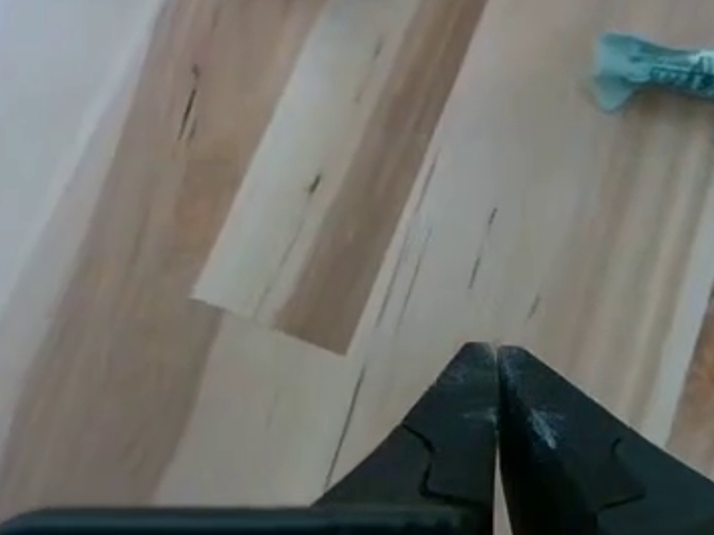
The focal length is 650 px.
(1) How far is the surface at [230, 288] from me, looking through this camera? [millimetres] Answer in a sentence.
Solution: The camera sees the surface at [230, 288] at a depth of 177 mm.
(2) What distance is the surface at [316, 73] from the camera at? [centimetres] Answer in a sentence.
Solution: Relative to the camera, the surface at [316, 73] sits at a depth of 18.6 cm.
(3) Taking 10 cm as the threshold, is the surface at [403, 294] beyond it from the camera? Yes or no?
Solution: yes
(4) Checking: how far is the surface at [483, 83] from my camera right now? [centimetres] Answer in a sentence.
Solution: From where the picture was taken, the surface at [483, 83] is about 18.2 cm away.
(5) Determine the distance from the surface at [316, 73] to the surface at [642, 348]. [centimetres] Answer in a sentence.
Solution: The straight-line distance between the surface at [316, 73] and the surface at [642, 348] is 11.7 cm.
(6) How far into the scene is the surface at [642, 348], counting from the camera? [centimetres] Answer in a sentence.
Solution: The surface at [642, 348] lies at roughly 16.5 cm from the camera.
